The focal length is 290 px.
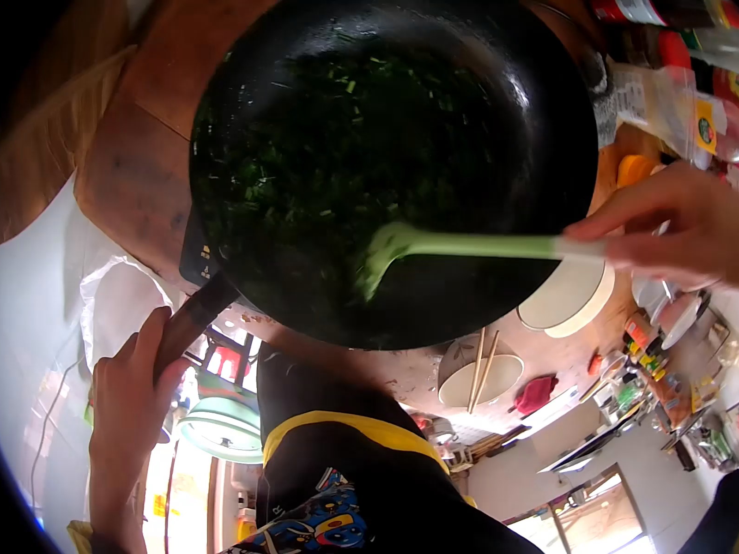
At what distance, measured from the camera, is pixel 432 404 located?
0.59 meters

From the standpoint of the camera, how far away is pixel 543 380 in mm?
577

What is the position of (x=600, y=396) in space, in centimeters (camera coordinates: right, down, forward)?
(96.9, 51.4, 83.2)

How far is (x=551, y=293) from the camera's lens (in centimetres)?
34.3

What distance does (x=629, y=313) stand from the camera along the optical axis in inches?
19.84

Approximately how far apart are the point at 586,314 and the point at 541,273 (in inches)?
17.08

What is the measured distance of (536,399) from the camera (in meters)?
0.60

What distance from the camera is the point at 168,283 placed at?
34.8 centimetres

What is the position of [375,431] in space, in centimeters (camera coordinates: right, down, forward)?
(0.3, 19.6, 32.4)

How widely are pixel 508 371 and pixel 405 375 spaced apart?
19.5 cm

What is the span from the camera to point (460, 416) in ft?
2.22

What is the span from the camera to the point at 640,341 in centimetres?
47.8

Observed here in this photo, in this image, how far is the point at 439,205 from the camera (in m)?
0.27

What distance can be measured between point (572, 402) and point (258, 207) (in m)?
1.15

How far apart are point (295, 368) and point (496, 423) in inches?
27.78

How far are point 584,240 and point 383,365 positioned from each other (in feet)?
1.36

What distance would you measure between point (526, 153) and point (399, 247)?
0.16m

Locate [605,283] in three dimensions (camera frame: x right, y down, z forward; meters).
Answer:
(0.472, 0.011, 0.426)
